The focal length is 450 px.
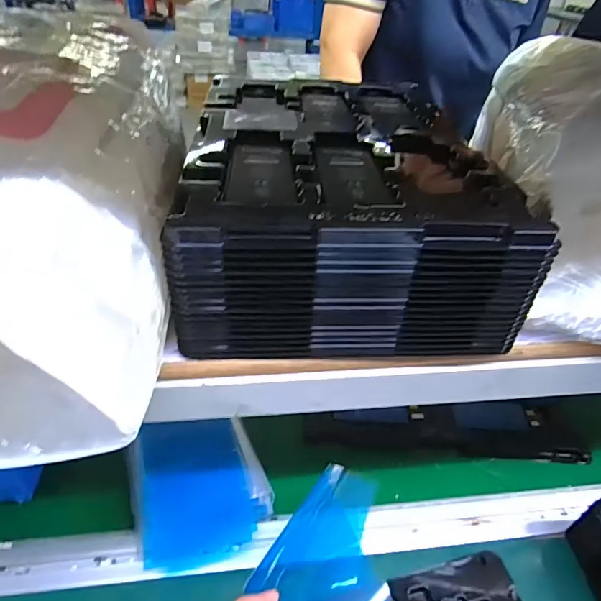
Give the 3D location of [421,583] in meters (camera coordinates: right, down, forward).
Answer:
(0.106, 0.249, 0.395)

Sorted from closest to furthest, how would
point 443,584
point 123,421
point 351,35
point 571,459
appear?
point 123,421
point 443,584
point 571,459
point 351,35

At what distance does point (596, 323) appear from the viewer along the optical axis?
31.5 cm

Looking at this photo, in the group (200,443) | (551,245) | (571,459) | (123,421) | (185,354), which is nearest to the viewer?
(123,421)

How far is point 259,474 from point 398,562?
5.92 inches

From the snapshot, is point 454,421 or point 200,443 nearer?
point 200,443

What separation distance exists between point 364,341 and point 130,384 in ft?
0.495

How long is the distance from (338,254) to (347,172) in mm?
85

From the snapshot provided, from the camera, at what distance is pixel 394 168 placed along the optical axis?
0.325 metres

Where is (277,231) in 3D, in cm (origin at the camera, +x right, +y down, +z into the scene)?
(-1.3, -3.9, 25.4)

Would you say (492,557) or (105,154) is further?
(492,557)

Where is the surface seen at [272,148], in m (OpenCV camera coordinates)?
(-0.022, -0.115, 0.343)

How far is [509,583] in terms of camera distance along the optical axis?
40.3 cm

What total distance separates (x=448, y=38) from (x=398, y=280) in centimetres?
68.3

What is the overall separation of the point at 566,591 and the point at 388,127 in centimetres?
44.7

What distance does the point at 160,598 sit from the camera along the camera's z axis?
71.1 centimetres

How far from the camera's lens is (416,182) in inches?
12.19

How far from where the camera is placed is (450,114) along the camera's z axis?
82.8 cm

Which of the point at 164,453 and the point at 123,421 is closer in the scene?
the point at 123,421

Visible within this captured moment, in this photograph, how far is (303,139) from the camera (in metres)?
0.351

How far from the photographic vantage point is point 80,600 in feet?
2.251

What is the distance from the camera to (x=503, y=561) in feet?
1.369

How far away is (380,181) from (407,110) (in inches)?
6.61
